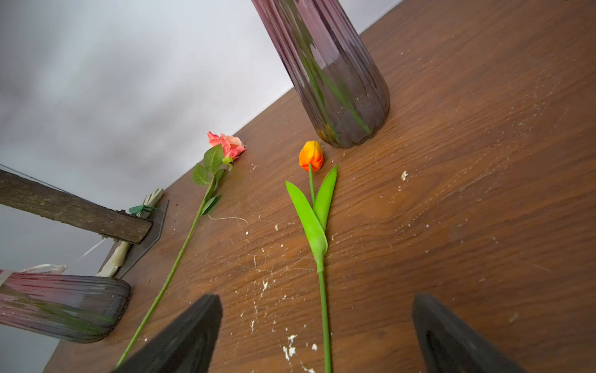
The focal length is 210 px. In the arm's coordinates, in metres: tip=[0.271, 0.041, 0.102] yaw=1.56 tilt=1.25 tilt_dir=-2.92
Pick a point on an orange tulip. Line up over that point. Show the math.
Orange tulip: pixel (311, 153)
Spot straight below the gripper: (388, 338)
Offset right in the image ~ -0.047 m
Offset up in the image ~ 0.196 m
Image right, in the arm's axes = (cos(yaw), sin(yaw)) = (cos(1.56), sin(1.56)) = (0.011, 1.000)
Image up, in the arm's axes = (-sin(yaw), cos(yaw)) = (-1.000, 0.011)
Move = offset right * image right + offset up * image up = -0.047 * (0.011, 1.000) + 0.196 * (-1.000, 0.011) = (-0.197, -0.045) m
Goal = tip + move = (0.271, 0.041) + (-0.197, -0.045) = (0.074, -0.004) m
Length of the move = sqrt((-0.197)**2 + (-0.045)**2) = 0.202 m
Lined up before the move (within 0.02 m)? 0.202 >= 0.02, so no
